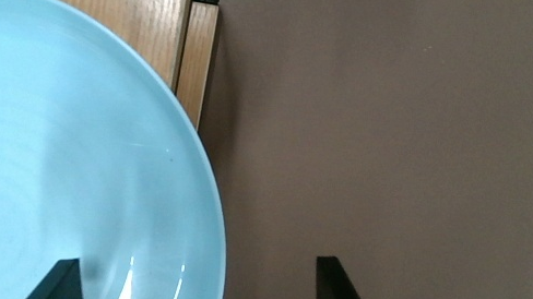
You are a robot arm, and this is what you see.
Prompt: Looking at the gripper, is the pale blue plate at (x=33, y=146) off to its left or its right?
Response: left

